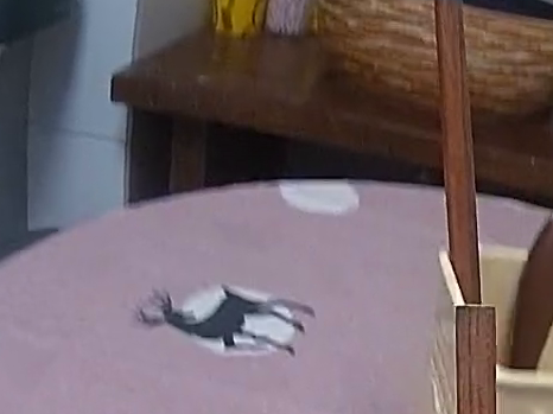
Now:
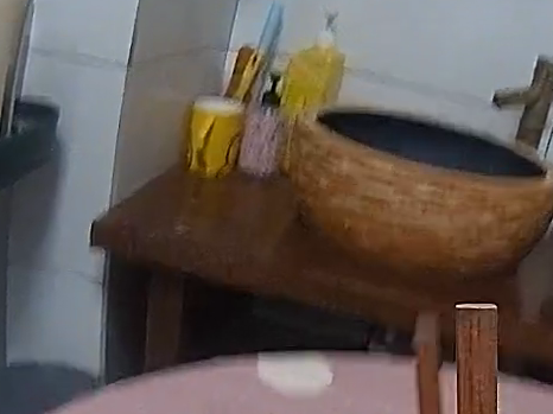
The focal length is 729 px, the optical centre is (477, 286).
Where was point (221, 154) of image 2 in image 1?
[247, 14]
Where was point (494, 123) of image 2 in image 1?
out of view
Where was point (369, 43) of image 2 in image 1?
out of view
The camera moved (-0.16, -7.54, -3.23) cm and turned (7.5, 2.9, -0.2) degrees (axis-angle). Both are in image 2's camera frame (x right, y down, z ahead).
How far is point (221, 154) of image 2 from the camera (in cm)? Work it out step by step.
Match in image 1: (247, 14)
Lens distortion: too large to triangulate
Depth ≈ 107.5 cm
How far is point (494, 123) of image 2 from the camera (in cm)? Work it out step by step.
Match in image 1: out of view, so can't triangulate
Depth ≈ 124.1 cm
